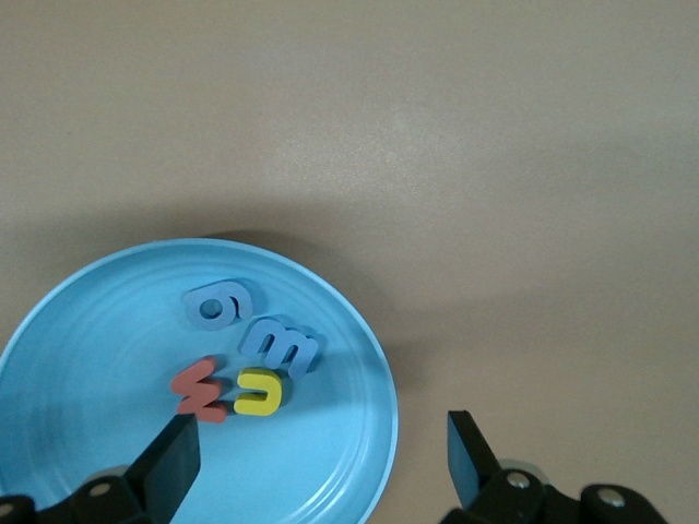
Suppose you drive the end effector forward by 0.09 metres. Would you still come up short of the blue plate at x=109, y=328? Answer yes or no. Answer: No.
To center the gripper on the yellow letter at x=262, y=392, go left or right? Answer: left
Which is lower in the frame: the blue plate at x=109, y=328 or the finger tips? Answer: The finger tips.
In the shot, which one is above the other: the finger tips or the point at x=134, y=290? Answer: The point at x=134, y=290.
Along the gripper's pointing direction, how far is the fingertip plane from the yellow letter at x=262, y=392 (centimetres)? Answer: 6.6
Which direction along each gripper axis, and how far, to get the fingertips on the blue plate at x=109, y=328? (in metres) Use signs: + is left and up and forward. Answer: [+0.112, +0.021, +0.055]
